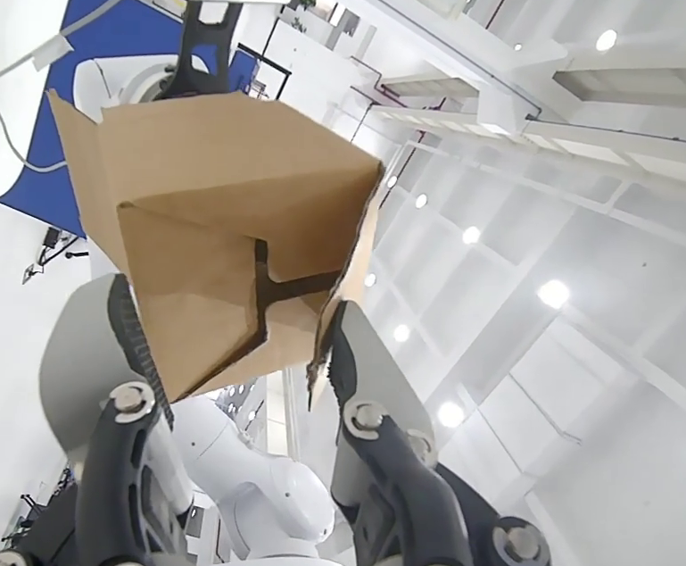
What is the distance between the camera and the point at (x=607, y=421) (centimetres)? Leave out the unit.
462.0
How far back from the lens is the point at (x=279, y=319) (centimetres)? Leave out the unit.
15.4
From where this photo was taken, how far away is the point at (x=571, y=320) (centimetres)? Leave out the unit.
535.1
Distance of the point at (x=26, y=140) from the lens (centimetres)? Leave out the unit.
50.3
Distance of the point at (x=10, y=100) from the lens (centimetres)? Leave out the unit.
43.8
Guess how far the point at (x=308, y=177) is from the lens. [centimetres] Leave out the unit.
12.8
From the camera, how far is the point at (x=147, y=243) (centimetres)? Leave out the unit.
11.9
